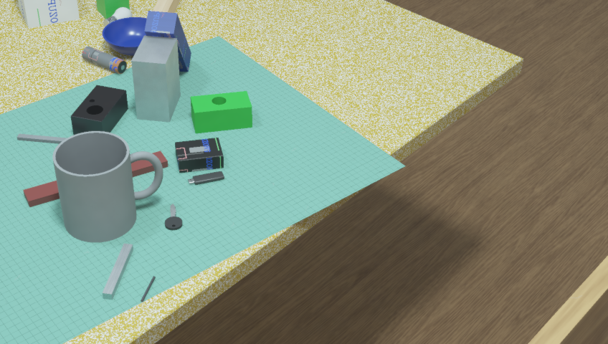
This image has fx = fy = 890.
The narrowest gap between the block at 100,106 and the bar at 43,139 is 1.2 cm.
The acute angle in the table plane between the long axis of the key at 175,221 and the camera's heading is 18°.
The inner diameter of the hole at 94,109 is 2.2 cm.
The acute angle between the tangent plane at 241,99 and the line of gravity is 90°.
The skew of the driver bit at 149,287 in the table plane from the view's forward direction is 12°.
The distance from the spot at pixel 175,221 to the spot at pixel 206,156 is 11.0 cm.
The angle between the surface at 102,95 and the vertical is 90°.
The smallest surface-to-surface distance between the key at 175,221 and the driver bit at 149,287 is 7.9 cm.
